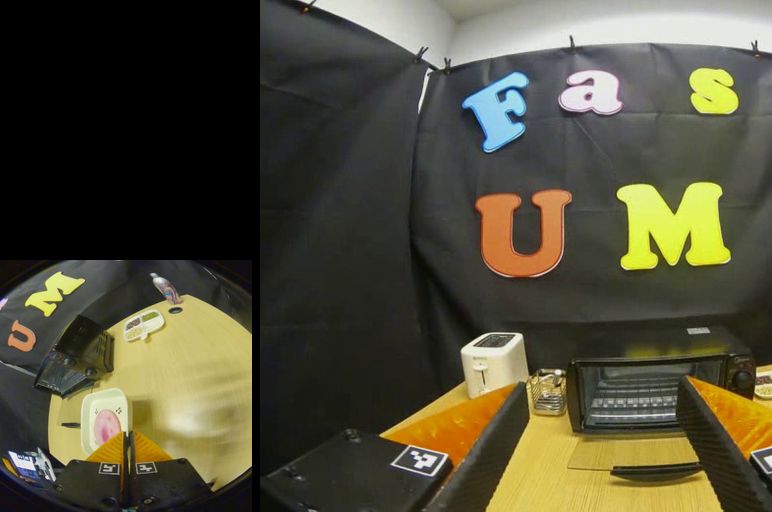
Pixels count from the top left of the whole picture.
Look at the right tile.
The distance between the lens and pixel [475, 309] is 0.970 m.
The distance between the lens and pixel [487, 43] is 1.273 m.
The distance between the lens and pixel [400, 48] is 0.919 m.
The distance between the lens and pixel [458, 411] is 0.115 m.
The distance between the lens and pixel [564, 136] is 0.944 m.
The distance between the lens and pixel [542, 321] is 0.906 m.
